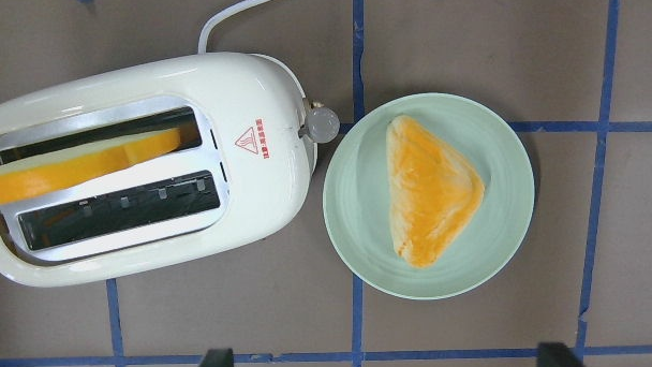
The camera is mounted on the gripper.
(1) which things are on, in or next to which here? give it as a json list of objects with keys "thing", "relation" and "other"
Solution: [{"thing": "bread slice", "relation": "in", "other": "toaster"}, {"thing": "triangular pastry", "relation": "on", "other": "green plate"}, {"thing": "green plate", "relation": "next to", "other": "toaster"}]
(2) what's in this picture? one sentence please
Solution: a top-down view of a white toaster with a slice of bread in one slot, beside a pale green plate holding a triangular golden pastry, on a brownish surface marked with a grid of blue tape.
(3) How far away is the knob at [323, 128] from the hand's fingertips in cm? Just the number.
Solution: 20.0
